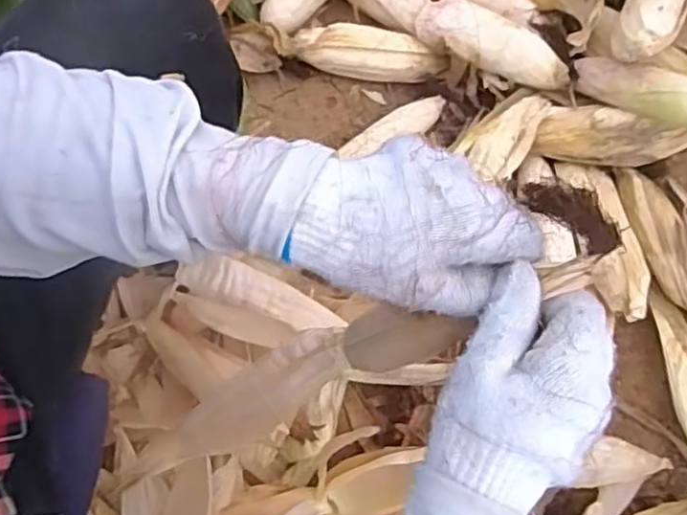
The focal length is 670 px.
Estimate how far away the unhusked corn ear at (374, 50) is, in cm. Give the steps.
Edges: (288, 39), (444, 67)
True size ~ 20.5 cm
Size in pixels = sqrt((444 - 288)**2 + (67 - 39)**2) = 158 px
Distance = focal length * true size / size in pixels = 670 * 20.5 / 158 = 86.9 cm
